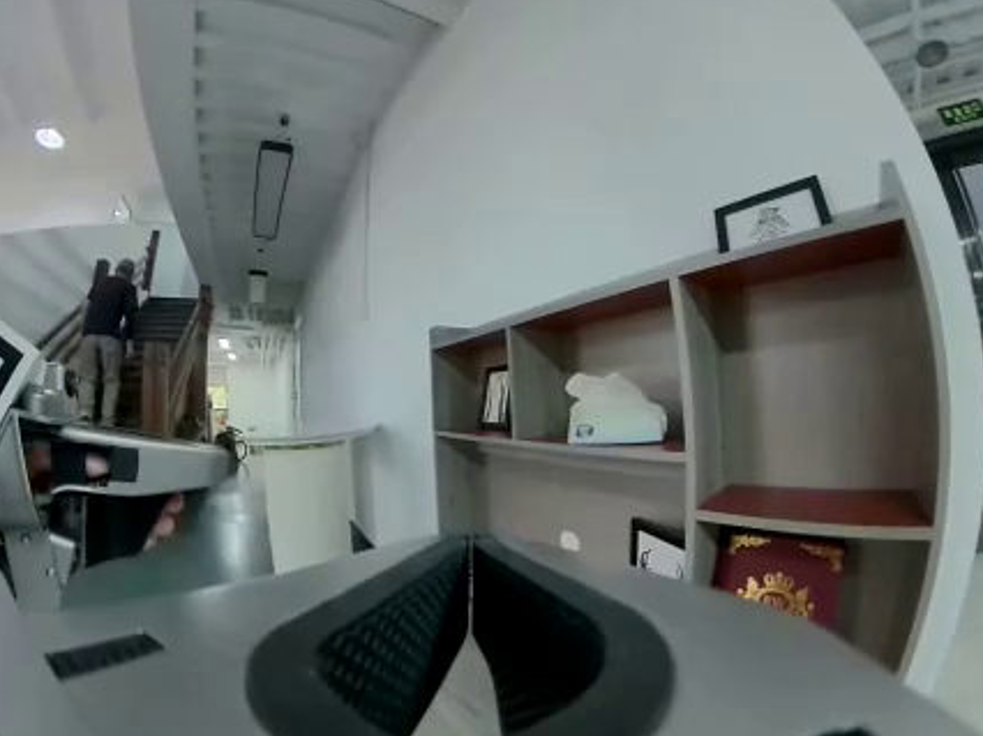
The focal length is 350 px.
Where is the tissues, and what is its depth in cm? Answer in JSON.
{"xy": [617, 409], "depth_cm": 45.7}
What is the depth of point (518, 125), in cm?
75.8
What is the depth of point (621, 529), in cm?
54.5
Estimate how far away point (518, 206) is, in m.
0.765
